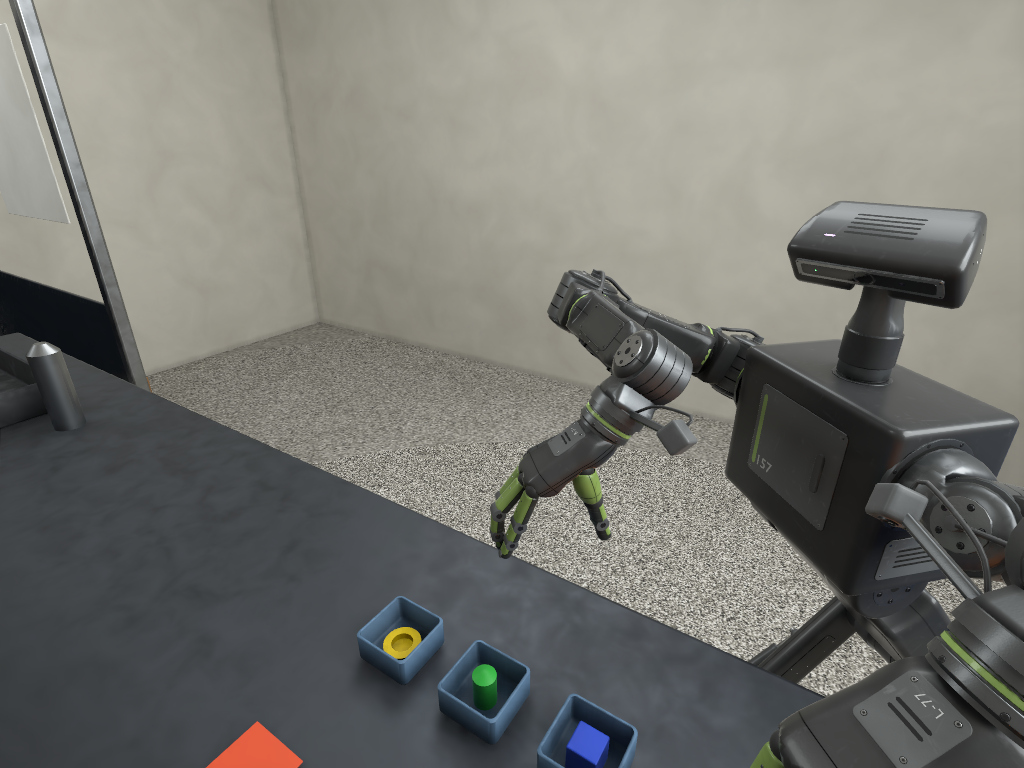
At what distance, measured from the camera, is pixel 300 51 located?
3.97m

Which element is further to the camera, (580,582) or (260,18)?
(260,18)

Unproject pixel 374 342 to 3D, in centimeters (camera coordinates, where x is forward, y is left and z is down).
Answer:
(444.1, 112.2, -33.9)

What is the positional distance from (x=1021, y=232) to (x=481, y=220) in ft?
8.89

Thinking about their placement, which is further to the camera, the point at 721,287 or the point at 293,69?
the point at 293,69

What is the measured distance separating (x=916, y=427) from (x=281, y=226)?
466.9 cm

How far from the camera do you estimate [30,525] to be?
0.93 meters

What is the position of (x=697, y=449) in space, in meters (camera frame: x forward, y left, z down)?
(2.890, -0.985, 0.348)

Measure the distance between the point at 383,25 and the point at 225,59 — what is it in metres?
1.20

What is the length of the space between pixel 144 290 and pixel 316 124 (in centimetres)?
173.1

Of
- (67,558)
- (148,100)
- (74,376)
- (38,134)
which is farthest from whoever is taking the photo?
(148,100)

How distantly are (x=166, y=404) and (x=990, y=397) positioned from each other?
320.1cm

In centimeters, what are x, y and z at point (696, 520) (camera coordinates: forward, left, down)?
(235.0, -79.7, 58.9)

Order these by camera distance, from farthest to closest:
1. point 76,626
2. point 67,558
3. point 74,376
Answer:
point 74,376
point 67,558
point 76,626

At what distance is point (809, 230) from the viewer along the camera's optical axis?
2.132 ft

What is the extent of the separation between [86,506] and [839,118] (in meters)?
2.97

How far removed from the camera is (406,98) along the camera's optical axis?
3.60m

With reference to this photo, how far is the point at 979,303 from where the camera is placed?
2.35 metres

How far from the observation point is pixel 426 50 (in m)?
3.40

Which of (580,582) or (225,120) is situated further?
(225,120)

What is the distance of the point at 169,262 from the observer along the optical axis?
12.382 feet

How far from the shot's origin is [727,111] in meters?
2.62

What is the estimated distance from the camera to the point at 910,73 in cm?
222.2
